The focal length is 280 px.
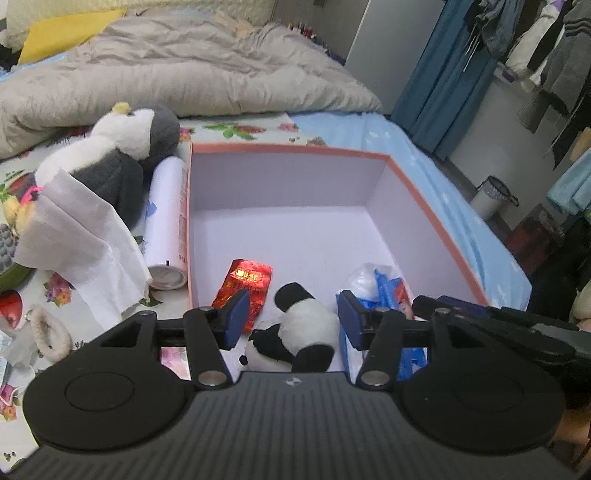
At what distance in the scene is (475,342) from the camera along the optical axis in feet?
0.235

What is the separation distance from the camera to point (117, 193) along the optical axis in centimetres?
30.8

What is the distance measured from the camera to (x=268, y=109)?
62.1 cm

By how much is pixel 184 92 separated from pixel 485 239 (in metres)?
0.773

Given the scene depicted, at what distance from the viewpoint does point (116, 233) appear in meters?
0.281

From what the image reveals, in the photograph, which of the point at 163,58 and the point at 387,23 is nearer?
the point at 163,58

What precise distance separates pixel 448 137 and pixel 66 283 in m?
2.430

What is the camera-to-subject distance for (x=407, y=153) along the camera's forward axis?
0.713m

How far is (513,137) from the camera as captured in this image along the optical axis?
1478 millimetres

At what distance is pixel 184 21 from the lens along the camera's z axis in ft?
2.353

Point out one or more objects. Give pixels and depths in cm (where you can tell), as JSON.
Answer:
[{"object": "panda plush", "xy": [295, 332]}, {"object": "pink box", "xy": [403, 209], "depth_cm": 40.3}, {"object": "white tissue", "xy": [80, 236], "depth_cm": 25.2}]

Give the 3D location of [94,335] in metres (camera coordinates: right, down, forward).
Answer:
(-0.235, 0.121, 0.244)

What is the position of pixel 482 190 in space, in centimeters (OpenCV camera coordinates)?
(136.4, -30.3, 166.4)

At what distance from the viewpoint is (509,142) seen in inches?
60.14

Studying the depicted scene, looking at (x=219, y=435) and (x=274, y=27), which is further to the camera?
(x=274, y=27)

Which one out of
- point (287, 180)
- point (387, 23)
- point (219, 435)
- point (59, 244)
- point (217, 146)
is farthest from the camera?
point (387, 23)

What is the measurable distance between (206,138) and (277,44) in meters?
0.693

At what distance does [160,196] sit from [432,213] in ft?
1.207
